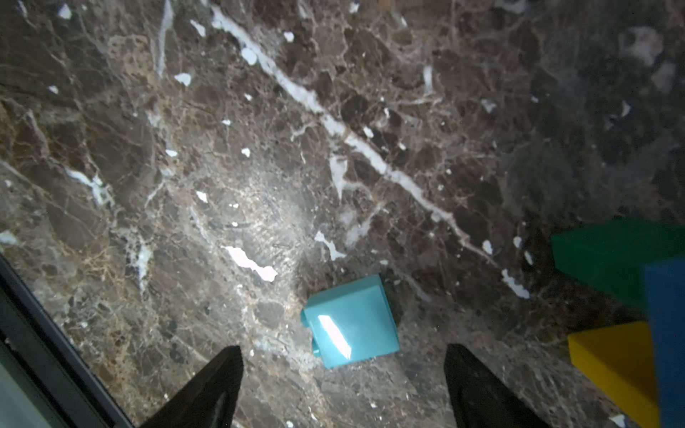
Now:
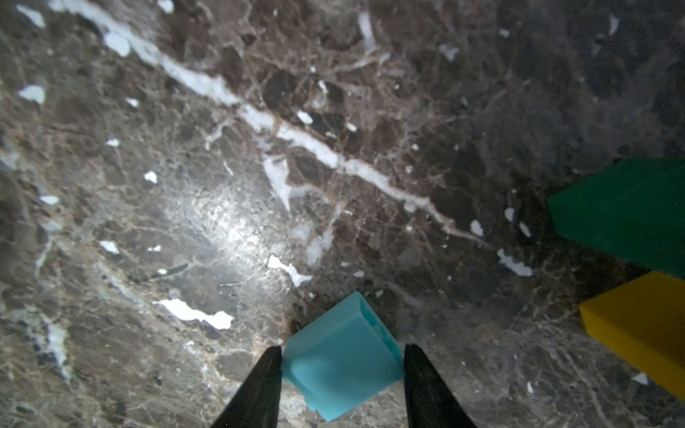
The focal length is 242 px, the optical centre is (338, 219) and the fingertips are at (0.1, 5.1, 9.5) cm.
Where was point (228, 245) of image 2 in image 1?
[289, 215]
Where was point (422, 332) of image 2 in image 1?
[426, 324]
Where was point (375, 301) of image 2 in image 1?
[392, 288]
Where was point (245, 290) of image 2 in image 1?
[292, 254]
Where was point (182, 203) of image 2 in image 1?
[263, 176]
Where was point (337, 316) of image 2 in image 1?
[356, 287]
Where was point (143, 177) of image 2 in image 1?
[241, 151]
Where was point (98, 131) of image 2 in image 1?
[219, 112]
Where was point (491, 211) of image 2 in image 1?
[502, 236]
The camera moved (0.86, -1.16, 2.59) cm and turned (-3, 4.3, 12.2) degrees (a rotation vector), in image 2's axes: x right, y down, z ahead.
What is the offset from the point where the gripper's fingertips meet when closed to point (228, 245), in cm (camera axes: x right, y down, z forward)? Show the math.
In image 1: (289, 215)
Lens distortion: small
Corrected for the turn = (289, 215) rotated by (3, -4.3, -12.2) degrees = (269, 215)
Disparity in x = 269 − 228 = 41 px
Pixels from centre = 269 − 338 = -69 px
Depth = (focal length × move right − pixels from centre × move ahead) / disparity = (242 × 0.86 − (-69) × 2.59) / 41 = (208.12 − (-178.71)) / 41 = 386.83 / 41 = 9.4 cm
Right of the camera = (x − centre x) × depth / focal length = (228 − 338) × 9.4 / 242 = -4.3 cm
Down from the camera = (y − centre y) × depth / focal length = (245 − 219) × 9.4 / 242 = 1.0 cm
From the fingertips = (right, down, depth) − fingertips = (-4.3, 1.0, 9.4) − (0.1, 5.1, 9.5) = (-4.4, -4.1, -0.1) cm
Would the fingertips close on that exact spot? no
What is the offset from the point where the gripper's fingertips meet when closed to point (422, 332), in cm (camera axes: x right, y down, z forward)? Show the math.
In image 1: (426, 324)
Lens distortion: small
Corrected for the turn = (426, 324) rotated by (3, -4.3, -12.2) degrees = (422, 289)
Disparity in y = 289 − 332 = -43 px
Pixels from centre = 289 − 219 = 70 px
Depth = (focal length × move down − pixels from centre × move ahead) / disparity = (242 × (-1.16) − 70 × 2.59) / (-43) = (-280.72 − 181.3) / (-43) = -462.02 / (-43) = 10.7 cm
Right of the camera ≈ 3.7 cm
Down from the camera ≈ 4.7 cm
From the fingertips = (right, down, depth) − fingertips = (3.7, 4.7, 10.7) − (0.1, 5.1, 9.5) = (3.6, -0.4, 1.2) cm
Would the fingertips close on that exact spot? maybe
